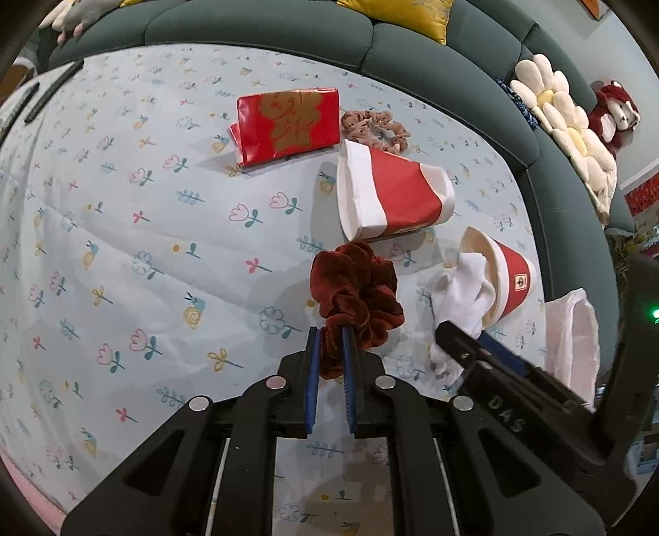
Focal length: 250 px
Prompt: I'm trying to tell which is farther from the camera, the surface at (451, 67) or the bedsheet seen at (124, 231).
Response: surface at (451, 67)

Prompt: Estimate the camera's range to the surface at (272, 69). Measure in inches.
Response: 9.3

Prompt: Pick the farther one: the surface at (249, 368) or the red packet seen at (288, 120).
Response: red packet seen at (288, 120)

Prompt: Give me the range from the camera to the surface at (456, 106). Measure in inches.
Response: 22.3

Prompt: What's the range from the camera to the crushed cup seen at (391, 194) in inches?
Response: 6.7

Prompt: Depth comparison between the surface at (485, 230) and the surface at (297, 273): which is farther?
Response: surface at (485, 230)

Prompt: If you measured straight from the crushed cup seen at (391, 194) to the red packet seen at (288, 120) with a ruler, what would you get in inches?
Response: 3.8

